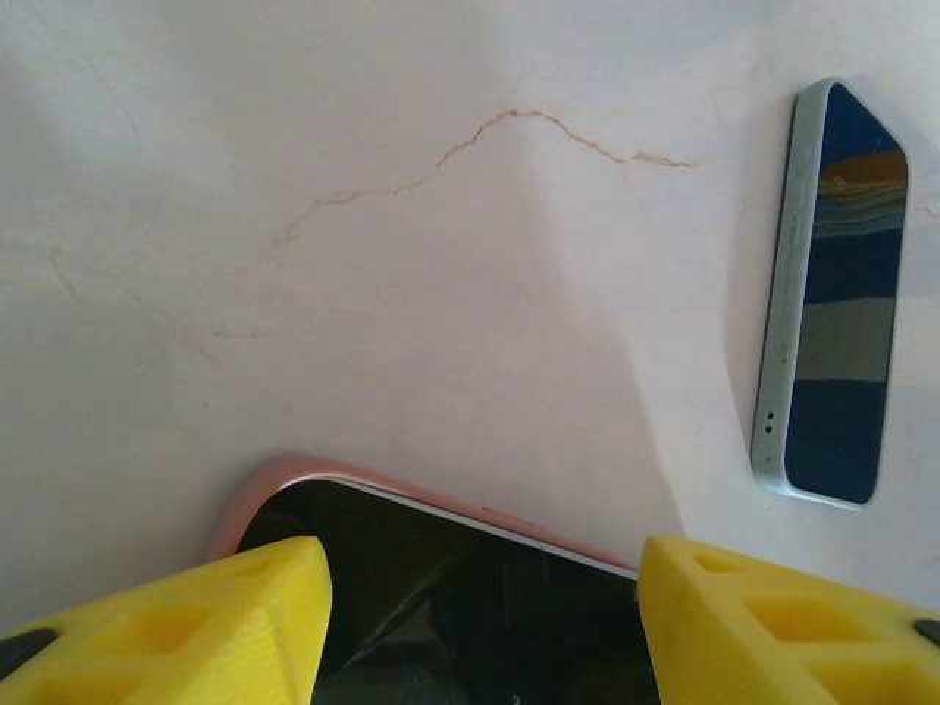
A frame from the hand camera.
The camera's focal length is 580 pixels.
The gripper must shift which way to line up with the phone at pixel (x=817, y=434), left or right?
right
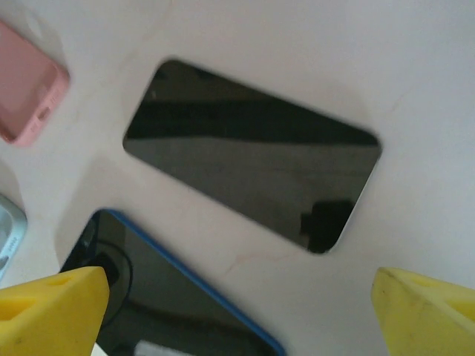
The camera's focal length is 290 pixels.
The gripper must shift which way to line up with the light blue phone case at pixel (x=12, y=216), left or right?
left
